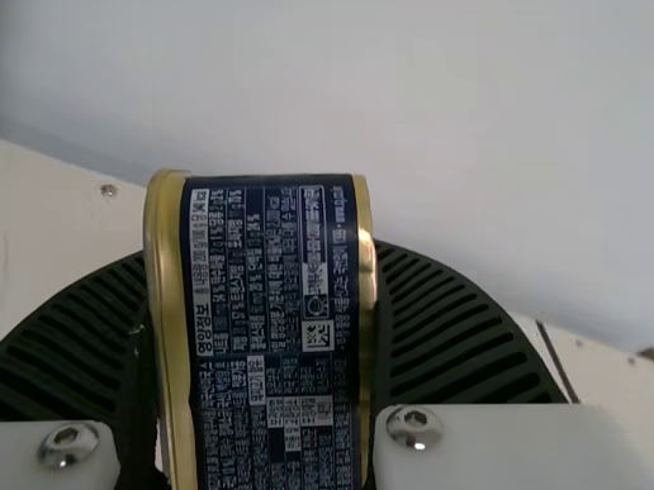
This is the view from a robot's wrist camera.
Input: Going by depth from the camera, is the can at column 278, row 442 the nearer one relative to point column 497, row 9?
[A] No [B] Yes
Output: B
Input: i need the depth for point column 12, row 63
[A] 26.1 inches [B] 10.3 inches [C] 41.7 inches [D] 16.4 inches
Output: D
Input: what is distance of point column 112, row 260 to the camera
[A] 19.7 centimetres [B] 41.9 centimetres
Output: B
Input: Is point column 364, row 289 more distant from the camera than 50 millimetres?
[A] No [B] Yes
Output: B
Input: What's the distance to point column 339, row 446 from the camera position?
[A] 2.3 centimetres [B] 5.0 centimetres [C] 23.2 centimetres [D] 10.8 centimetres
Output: D
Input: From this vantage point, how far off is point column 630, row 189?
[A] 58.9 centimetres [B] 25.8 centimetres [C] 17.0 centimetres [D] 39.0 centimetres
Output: A
